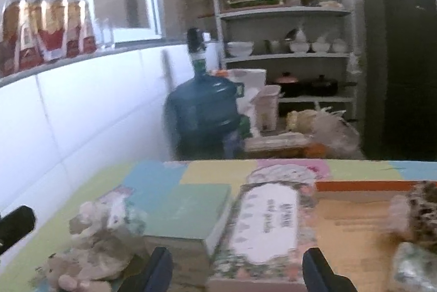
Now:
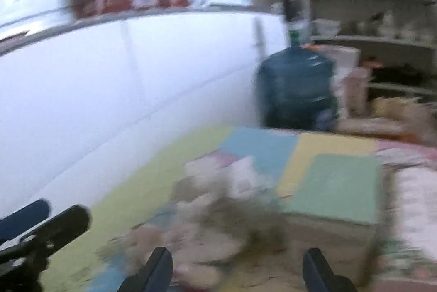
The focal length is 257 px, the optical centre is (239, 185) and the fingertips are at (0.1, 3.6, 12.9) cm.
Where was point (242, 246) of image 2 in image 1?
[124, 264]
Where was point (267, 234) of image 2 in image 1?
[141, 254]
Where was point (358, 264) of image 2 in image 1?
[205, 270]
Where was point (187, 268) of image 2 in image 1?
[88, 284]
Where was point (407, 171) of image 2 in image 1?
[255, 189]
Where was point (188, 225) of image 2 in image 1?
[79, 251]
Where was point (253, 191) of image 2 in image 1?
[121, 222]
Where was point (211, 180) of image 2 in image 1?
[93, 216]
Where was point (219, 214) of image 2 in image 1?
[105, 241]
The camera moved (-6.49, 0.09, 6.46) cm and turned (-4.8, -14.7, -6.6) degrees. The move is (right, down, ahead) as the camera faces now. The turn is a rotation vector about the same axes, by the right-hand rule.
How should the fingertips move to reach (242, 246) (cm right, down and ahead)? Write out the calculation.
Same point in image 1: (124, 264)
Lens distortion: too large to triangulate
Depth ≈ 21.3 cm
Right of the camera = (x − centre x) × depth / focal length = (242 − 239) × 21.3 / 257 = 0.2 cm
Down from the camera = (y − centre y) × depth / focal length = (246 − 185) × 21.3 / 257 = 5.1 cm
Offset = (right, down, depth) − fingertips = (0.2, 5.1, 21.3) − (0.1, 3.6, 12.9) = (0.1, 1.5, 8.4) cm
Would closing now pinch that exact spot? no
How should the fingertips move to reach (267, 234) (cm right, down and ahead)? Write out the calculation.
Same point in image 1: (141, 254)
Lens distortion: too large to triangulate
Depth ≈ 20.7 cm
Right of the camera ≈ 2.3 cm
Down from the camera ≈ 4.1 cm
Offset = (right, down, depth) − fingertips = (2.3, 4.1, 20.7) − (0.1, 3.6, 12.9) = (2.2, 0.5, 7.8) cm
Would closing now pinch that exact spot? no
